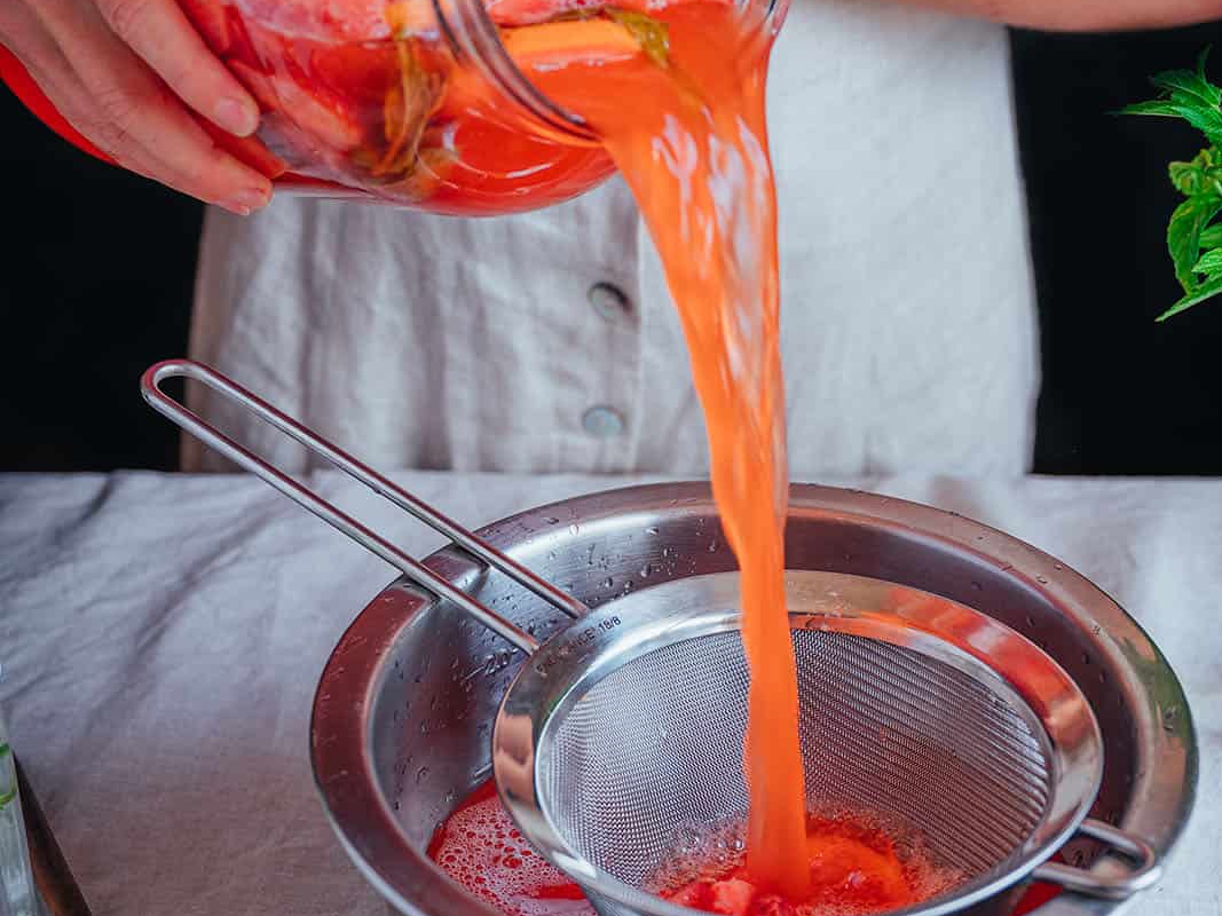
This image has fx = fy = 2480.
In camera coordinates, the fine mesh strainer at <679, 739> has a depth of 84.8 centimetres.
